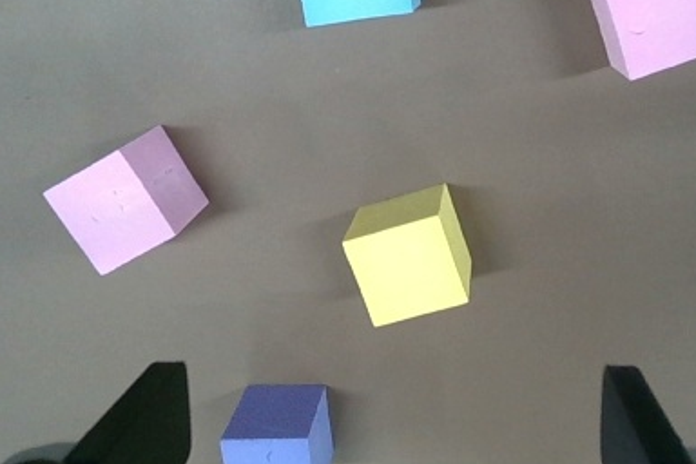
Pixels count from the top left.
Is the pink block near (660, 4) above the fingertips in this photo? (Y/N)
Y.
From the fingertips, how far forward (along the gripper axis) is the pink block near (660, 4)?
The pink block near (660, 4): 8.9 inches.
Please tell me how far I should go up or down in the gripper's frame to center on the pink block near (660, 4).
In the gripper frame, the vertical correction needed to align with the pink block near (660, 4) is 4.6 inches up.
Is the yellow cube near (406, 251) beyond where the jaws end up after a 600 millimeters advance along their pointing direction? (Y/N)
N
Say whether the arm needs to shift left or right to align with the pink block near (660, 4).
My answer: right.
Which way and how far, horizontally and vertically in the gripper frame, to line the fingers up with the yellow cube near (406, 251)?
The gripper should go 0.4 inches left and 1.1 inches down.
